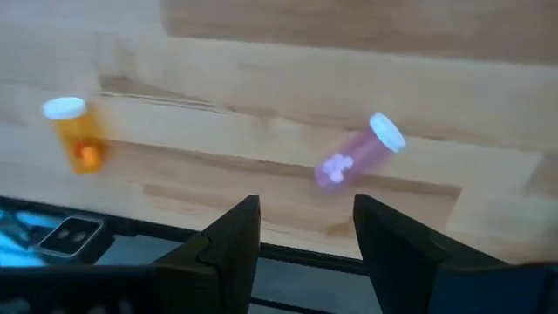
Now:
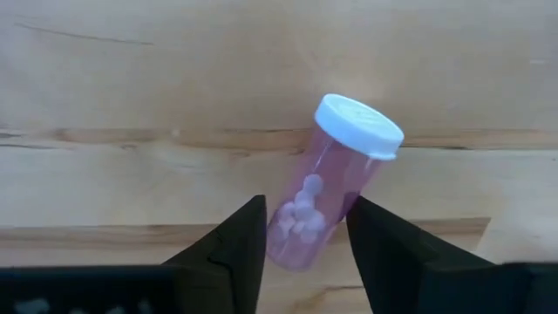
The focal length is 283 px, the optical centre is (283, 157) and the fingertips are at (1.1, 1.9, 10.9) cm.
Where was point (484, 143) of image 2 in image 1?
[455, 138]
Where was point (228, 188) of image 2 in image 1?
[306, 145]
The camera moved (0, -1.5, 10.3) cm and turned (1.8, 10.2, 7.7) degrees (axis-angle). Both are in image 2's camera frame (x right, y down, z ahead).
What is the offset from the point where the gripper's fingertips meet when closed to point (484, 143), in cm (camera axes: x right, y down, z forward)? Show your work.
Same point in image 1: (455, 138)
Lens distortion: small
Corrected for the turn = (455, 138) rotated by (-1.8, -10.2, -7.7) degrees = (389, 130)
Disparity in x = 389 - 484 = -95 px
Pixels from centre = 389 - 283 = 106 px
Depth = (focal length · move right - pixels from centre · move ahead) / disparity = (283 · 0 - 106 · 10.3) / (-95) = (0 - 1091.8) / (-95) = -1091.8 / (-95) = 11.5 cm
Right of the camera = (x - centre x) · depth / focal length = (484 - 283) · 11.5 / 283 = 8.2 cm
Down from the camera = (y - centre y) · depth / focal length = (143 - 157) · 11.5 / 283 = -0.6 cm
Offset = (right, down, depth) - fingertips = (8.2, -0.6, 11.5) - (1.1, 1.9, 10.9) = (7.1, -2.5, 0.6) cm
Between the fingers? no
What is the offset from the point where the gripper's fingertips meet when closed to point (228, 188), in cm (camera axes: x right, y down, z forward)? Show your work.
Same point in image 1: (306, 145)
Lens distortion: small
Corrected for the turn = (306, 145) rotated by (-1.8, -10.2, -7.7) degrees = (254, 154)
Disparity in y = 154 - 188 = -34 px
Pixels from centre = 154 - 157 = -3 px
Depth = (focal length · move down - pixels from centre · move ahead) / disparity = (283 · (-1.5) - (-3) · 10.3) / (-34) = (-424.5 - (-30.9)) / (-34) = -393.6 / (-34) = 11.6 cm
Right of the camera = (x - centre x) · depth / focal length = (228 - 283) · 11.6 / 283 = -2.3 cm
Down from the camera = (y - centre y) · depth / focal length = (188 - 157) · 11.6 / 283 = 1.3 cm
Offset = (right, down, depth) - fingertips = (-2.3, 1.3, 11.6) - (1.1, 1.9, 10.9) = (-3.4, -0.6, 0.7) cm
Between the fingers? maybe
